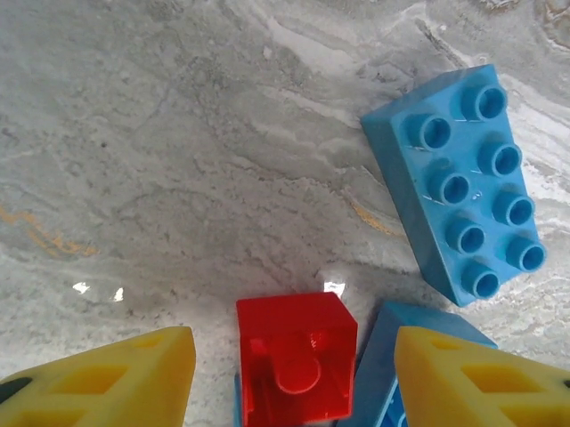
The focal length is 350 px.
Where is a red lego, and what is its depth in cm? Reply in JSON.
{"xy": [296, 374], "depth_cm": 9.7}
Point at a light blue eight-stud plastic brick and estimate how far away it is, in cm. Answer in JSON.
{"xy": [459, 187], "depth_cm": 9.4}
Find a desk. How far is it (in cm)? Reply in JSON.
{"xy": [179, 133], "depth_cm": 9.5}
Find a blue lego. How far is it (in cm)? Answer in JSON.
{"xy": [382, 334], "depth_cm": 11.5}
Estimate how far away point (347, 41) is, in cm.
9.8
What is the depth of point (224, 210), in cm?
10.3
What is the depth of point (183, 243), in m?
0.103
